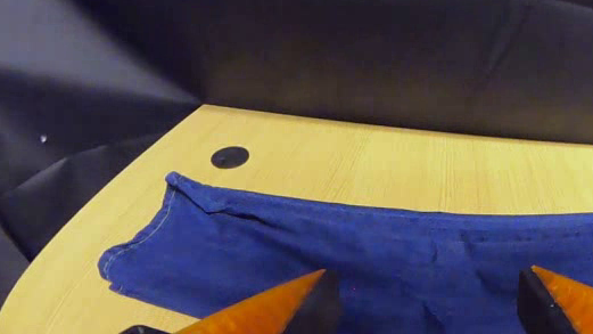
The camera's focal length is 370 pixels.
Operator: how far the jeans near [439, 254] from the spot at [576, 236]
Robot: Approx. 0.140 meters
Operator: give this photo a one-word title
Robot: fabric
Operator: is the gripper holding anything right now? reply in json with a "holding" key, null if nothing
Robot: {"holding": null}
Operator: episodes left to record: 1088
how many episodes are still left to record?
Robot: 1088 episodes
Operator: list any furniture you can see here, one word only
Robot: table
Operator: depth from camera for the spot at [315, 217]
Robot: Approx. 0.348 meters
